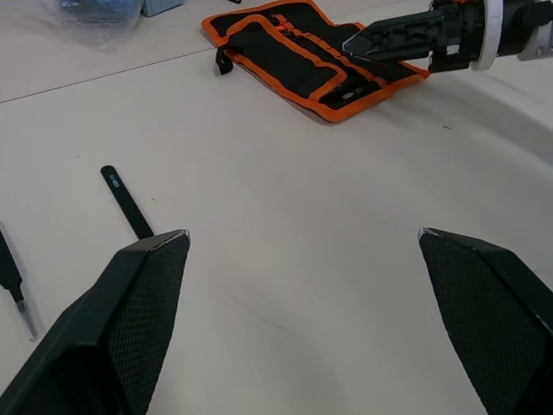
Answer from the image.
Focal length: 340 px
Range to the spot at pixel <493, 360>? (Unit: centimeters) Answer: The depth is 6.9 cm.
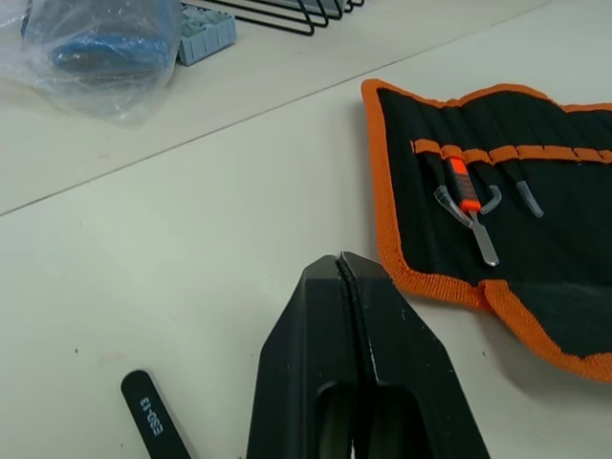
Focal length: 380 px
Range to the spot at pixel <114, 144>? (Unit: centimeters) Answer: The depth is 22.9 cm.
